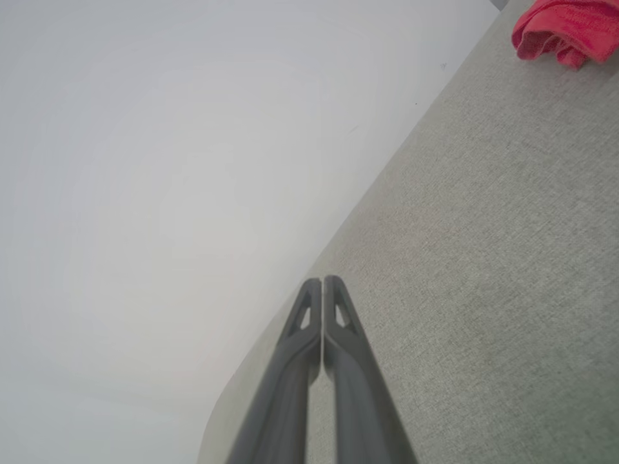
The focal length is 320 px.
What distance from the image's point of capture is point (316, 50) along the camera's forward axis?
0.506m

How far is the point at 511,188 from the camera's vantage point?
19.6 centimetres

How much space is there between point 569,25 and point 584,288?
0.490 feet

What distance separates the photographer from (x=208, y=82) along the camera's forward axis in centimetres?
50.6

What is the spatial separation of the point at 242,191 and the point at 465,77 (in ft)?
1.344

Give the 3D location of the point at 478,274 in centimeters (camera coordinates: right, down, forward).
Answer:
(10.4, 2.6, 19.2)

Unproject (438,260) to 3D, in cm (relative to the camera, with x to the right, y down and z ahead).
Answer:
(9.4, 2.1, 22.7)

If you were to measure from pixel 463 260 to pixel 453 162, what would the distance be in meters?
0.100

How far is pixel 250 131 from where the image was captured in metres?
0.558

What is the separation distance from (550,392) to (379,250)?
0.615 ft

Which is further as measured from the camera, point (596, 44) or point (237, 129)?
point (237, 129)

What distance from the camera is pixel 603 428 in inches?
4.50

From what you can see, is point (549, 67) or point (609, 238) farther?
point (549, 67)

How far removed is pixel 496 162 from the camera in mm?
219

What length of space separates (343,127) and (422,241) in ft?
1.205

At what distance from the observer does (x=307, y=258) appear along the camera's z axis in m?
0.697

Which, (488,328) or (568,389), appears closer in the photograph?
(568,389)

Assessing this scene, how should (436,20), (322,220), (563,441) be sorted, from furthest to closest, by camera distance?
(322,220) > (436,20) > (563,441)

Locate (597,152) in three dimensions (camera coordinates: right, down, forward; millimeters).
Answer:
(150, -41, 157)

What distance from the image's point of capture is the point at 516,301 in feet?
0.534

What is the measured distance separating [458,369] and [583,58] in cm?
20.4

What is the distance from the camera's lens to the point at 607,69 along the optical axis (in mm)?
171

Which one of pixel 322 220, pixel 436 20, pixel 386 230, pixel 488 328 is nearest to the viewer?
pixel 488 328
